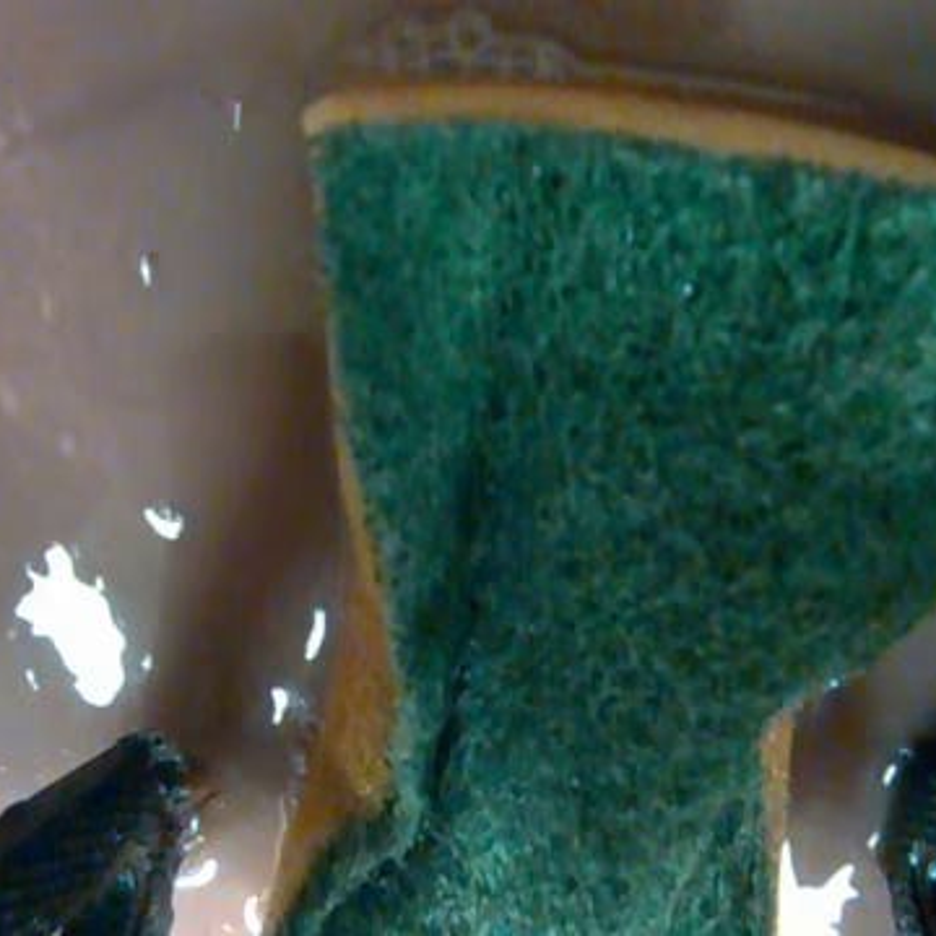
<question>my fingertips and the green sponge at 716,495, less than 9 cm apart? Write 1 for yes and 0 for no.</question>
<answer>1</answer>
